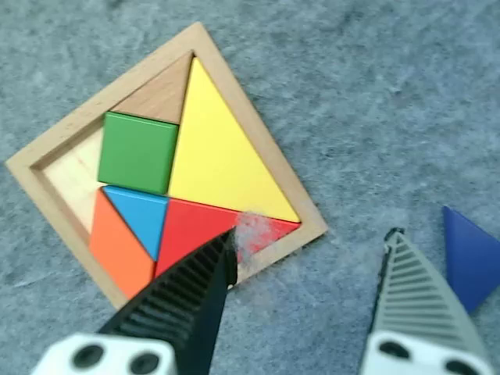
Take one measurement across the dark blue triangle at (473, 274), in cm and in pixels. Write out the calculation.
Actual size ≈ 4.6 cm
Edges: (470, 221), (476, 308)
Size in the image = √((476 - 470)² + (308 - 221)²) = 87 px
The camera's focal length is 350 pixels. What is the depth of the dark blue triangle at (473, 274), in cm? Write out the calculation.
Distance = focal length × actual size / size in the image = 350 × 4.6 / 87 = 18.5 cm
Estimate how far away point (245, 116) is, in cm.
16.9
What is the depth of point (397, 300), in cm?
8.7
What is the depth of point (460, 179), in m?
0.18
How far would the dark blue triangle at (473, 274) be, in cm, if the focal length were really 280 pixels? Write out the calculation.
Distance = focal length × actual size / size in the image = 280 × 4.6 / 87 = 14.8 cm
